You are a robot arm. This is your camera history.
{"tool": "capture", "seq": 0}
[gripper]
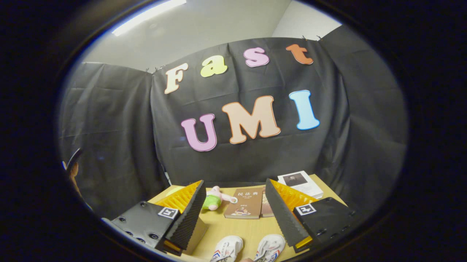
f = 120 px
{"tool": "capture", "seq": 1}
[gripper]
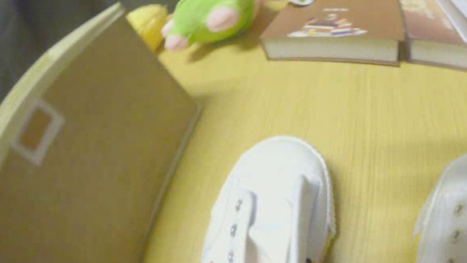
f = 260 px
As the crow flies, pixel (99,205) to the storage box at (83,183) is 1.0 in.
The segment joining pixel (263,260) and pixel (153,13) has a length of 22.9 in.
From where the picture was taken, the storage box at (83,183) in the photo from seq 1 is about 7.3 in away.
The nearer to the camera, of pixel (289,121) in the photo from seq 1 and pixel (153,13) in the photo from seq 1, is pixel (289,121) in the photo from seq 1.
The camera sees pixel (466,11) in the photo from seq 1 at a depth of 7.2 in.
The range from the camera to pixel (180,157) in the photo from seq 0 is 40.0 in.
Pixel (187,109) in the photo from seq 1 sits 12.2 in from the camera.
